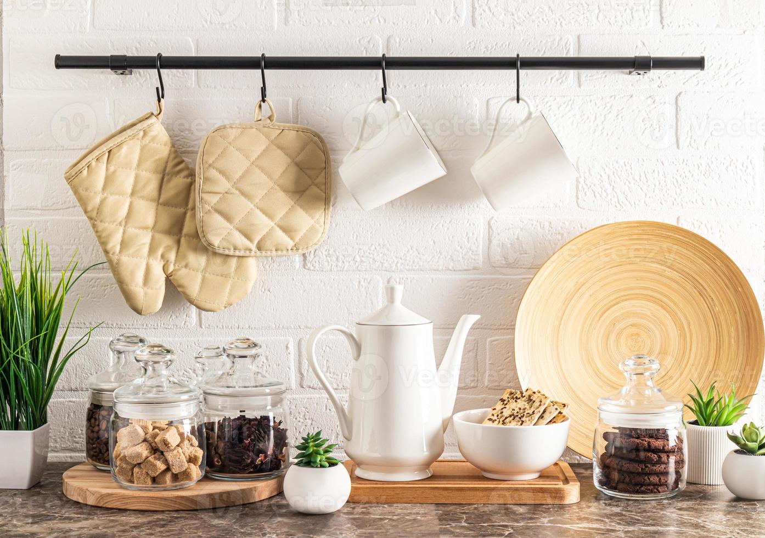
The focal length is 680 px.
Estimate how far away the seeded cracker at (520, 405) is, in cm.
95.0
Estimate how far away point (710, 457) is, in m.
0.98
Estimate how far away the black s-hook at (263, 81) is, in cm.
105.4
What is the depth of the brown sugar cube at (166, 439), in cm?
89.3
